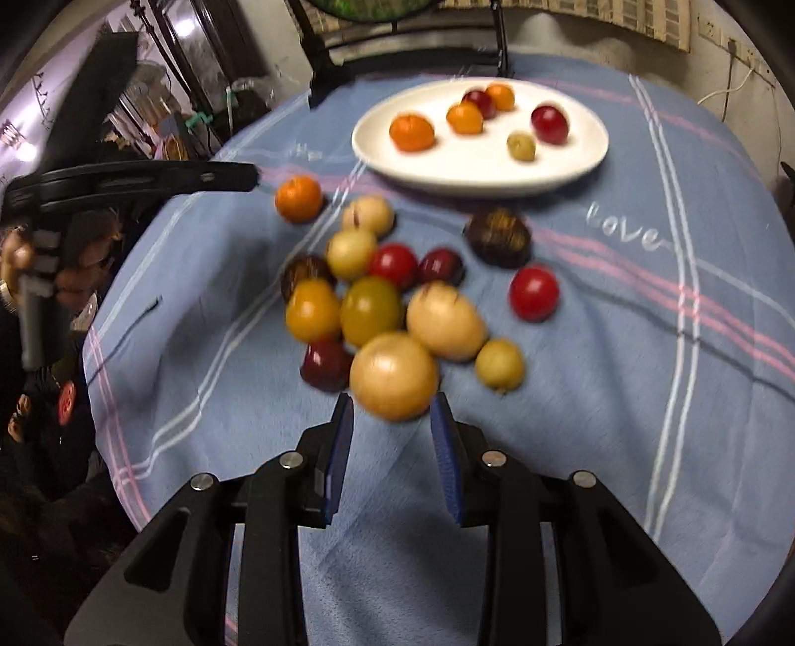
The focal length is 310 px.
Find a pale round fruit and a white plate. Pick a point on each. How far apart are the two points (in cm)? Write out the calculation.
Pale round fruit: pixel (394, 376), depth ≈ 14.4 cm
White plate: pixel (447, 167), depth ≈ 24.6 cm
Gap across the image ≈ 17.3 cm
Depth gap = 24.6 - 14.4 = 10.2 cm
Straight-line distance = √(gap across the image² + depth gap²) = √(17.3² + 10.2²) = 20.1 cm
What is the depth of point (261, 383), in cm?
19.5
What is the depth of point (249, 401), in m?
0.191
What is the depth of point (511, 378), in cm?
14.2
